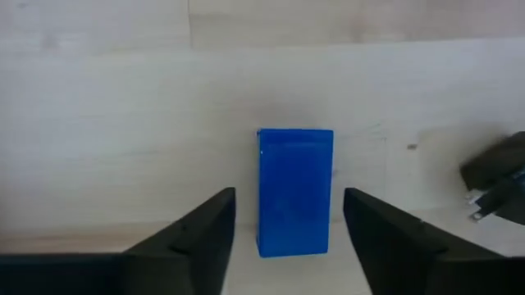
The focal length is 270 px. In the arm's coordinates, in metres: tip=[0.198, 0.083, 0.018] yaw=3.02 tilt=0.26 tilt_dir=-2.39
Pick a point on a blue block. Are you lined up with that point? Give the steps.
Blue block: pixel (296, 191)
Where the gripper would land: (287, 194)
Offset right in the image ≈ 0.004 m
Offset up in the image ≈ 0.001 m
Image right, in the arm's axes = (cos(yaw), sin(yaw)) = (cos(3.02), sin(3.02)) = (-0.993, 0.121)
Image up, in the arm's axes = (-sin(yaw), cos(yaw)) = (-0.121, -0.993)
Move = offset right · image right + offset up · image up = 0.004 · (-0.993, 0.121) + 0.001 · (-0.121, -0.993) = (-0.004, -0.001) m
Target = tip + move = (0.198, 0.083) + (-0.004, -0.001) = (0.194, 0.082) m
Length of the move = √((-0.004)² + (-0.001)²) = 0.004 m
Lined up (within 0.02 m)? 0.004 < 0.02, so yes
